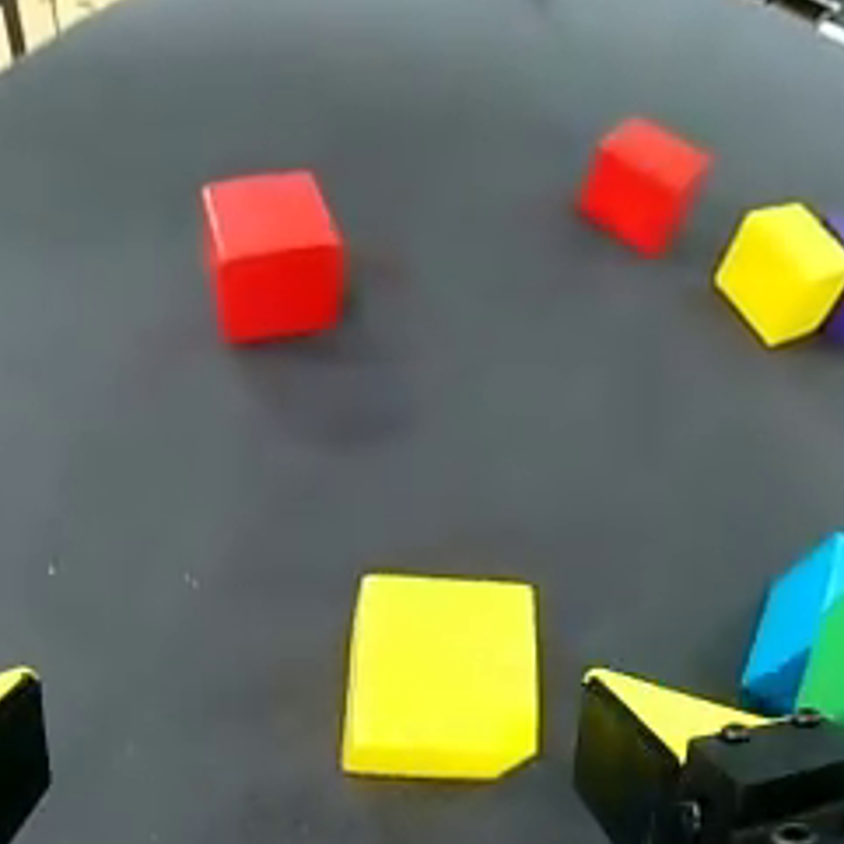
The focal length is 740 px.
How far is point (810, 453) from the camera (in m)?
0.180
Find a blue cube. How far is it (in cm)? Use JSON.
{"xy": [793, 614], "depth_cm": 13.4}
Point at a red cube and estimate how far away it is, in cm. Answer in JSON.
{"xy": [271, 239], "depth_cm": 17.1}
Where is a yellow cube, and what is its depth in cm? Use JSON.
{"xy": [443, 667], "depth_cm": 11.4}
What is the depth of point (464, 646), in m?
0.116
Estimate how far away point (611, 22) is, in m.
0.342
